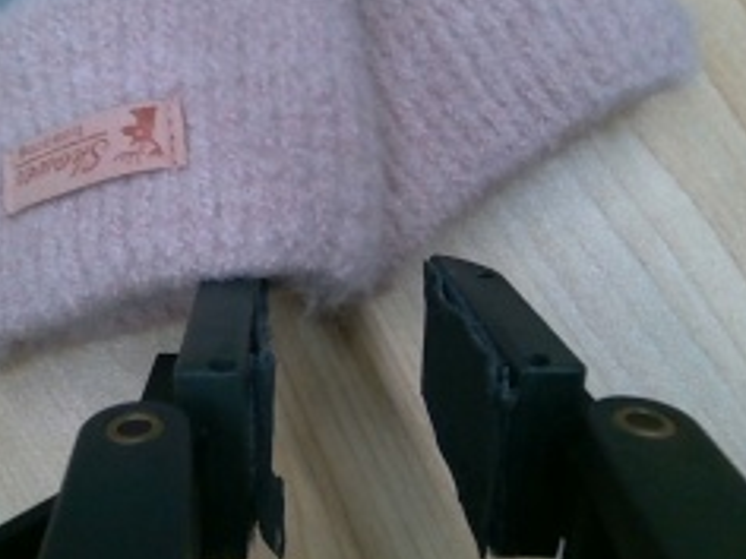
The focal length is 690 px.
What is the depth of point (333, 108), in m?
0.110
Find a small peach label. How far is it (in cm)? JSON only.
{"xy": [96, 159], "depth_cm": 11.2}
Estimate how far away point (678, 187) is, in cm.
12.8
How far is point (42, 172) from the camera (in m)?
0.114
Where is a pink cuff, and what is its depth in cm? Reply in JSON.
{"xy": [140, 172], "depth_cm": 11.0}
